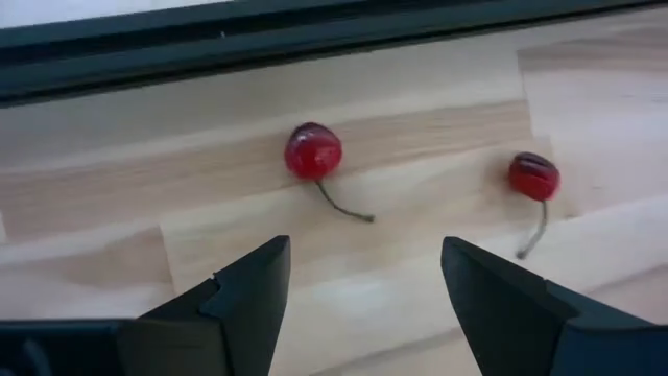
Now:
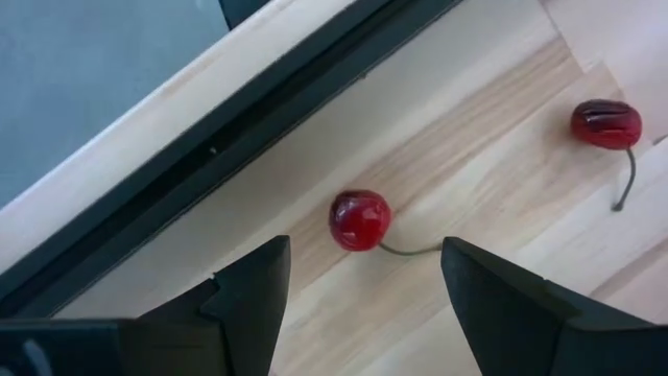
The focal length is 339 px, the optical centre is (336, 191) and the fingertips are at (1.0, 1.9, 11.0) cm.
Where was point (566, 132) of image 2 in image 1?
[504, 174]
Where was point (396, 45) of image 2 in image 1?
[403, 37]
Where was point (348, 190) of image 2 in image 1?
[314, 122]
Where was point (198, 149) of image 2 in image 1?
[208, 25]
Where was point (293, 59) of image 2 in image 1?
out of view
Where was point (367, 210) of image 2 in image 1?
[323, 149]
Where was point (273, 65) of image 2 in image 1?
out of view
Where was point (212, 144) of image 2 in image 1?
[224, 28]
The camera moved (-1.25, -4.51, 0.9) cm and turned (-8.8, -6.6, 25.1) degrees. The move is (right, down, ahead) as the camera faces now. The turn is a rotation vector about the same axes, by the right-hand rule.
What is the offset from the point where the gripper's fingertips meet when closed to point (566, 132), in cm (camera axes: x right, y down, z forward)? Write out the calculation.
In image 1: (504, 174)
Lens distortion: small
With the camera's turn undone = (504, 174) rotated by (8.8, 6.6, -25.1) degrees = (524, 33)
Disparity in y = 33 - 132 = -99 px
Pixels from centre = 33 - 191 = -158 px
Depth = (focal length * move down - pixels from centre * move ahead) / disparity = (339 * (-4.51) - (-158) * 0.9) / (-99) = (-1528.89 - (-142.2)) / (-99) = -1386.69 / (-99) = 14.0 cm
Right of the camera = (x - centre x) * depth / focal length = (566 - 336) * 14.0 / 339 = 9.5 cm
Down from the camera = (y - centre y) * depth / focal length = (132 - 191) * 14.0 / 339 = -2.4 cm
Offset = (right, down, depth) - fingertips = (9.5, -2.4, 14.0) - (1.0, 1.9, 11.0) = (8.5, -4.3, 3.0) cm
Between the fingers? no
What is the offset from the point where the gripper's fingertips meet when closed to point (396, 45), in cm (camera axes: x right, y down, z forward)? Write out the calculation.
In image 1: (403, 37)
Lens distortion: small
With the camera's turn undone = (403, 37) rotated by (8.8, 6.6, -25.1) degrees = (359, -58)
Disparity in y = -58 - 45 = -103 px
Pixels from centre = -58 - 191 = -249 px
Depth = (focal length * move down - pixels from centre * move ahead) / disparity = (339 * (-4.51) - (-249) * 0.9) / (-103) = (-1528.89 - (-224.1)) / (-103) = -1304.79 / (-103) = 12.7 cm
Right of the camera = (x - centre x) * depth / focal length = (396 - 336) * 12.7 / 339 = 2.2 cm
Down from the camera = (y - centre y) * depth / focal length = (45 - 191) * 12.7 / 339 = -5.5 cm
Offset = (right, down, depth) - fingertips = (2.2, -5.5, 12.7) - (1.0, 1.9, 11.0) = (1.2, -7.4, 1.7) cm
Between the fingers? no
